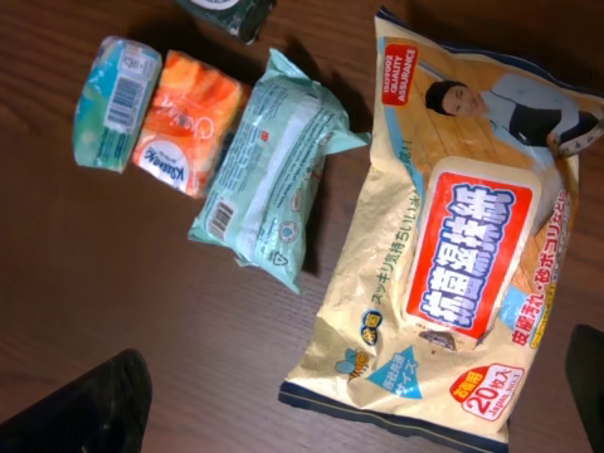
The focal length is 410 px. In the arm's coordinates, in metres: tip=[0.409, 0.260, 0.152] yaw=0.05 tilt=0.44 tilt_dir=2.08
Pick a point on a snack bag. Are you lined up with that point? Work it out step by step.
Snack bag: pixel (430, 322)
Going straight down, the gripper lands at: (393, 280)
Offset right in the picture ≈ 0.020 m
Offset up in the picture ≈ -0.020 m
Picture right, in the arm's axes = (cos(yaw), sin(yaw)) = (cos(0.05), sin(0.05)) = (0.999, 0.050)
Picture up, in the arm's axes = (-sin(yaw), cos(yaw)) = (-0.050, 0.999)
Move = offset right * picture right + offset up * picture up = 0.020 * (0.999, 0.050) + (-0.020) * (-0.050, 0.999) = (0.021, -0.019) m
Goal = tip + move = (0.409, 0.260) + (0.021, -0.019) = (0.430, 0.241) m
Distance to move = sqrt(0.021^2 + (-0.019)^2) = 0.028 m
Lined up (within 0.02 m)? 0.028 >= 0.02, so no
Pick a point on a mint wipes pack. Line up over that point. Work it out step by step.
Mint wipes pack: pixel (293, 126)
Going straight down, the gripper lands at: (393, 280)
Offset right in the picture ≈ -0.054 m
Offset up in the picture ≈ 0.083 m
Picture right, in the arm's axes = (cos(yaw), sin(yaw)) = (cos(0.05), sin(0.05)) = (0.999, 0.050)
Picture up, in the arm's axes = (-sin(yaw), cos(yaw)) = (-0.050, 0.999)
Move = offset right * picture right + offset up * picture up = -0.054 * (0.999, 0.050) + 0.083 * (-0.050, 0.999) = (-0.058, 0.080) m
Goal = tip + move = (0.409, 0.260) + (-0.058, 0.080) = (0.351, 0.340) m
Distance to move = sqrt((-0.058)^2 + 0.080^2) = 0.099 m
Lined up to begin with (within 0.02 m)? 0.099 >= 0.02, so no
